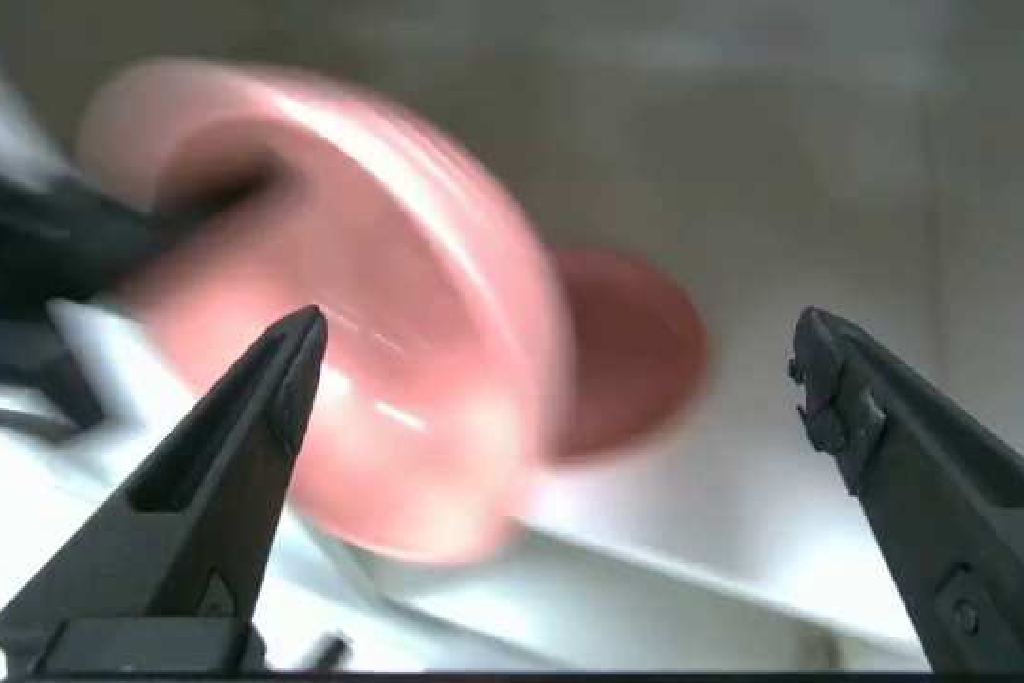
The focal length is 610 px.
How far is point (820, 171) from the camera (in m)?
0.440
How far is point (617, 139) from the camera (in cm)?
48.9
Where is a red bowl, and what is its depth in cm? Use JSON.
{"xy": [636, 357], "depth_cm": 36.2}
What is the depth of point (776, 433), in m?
0.324
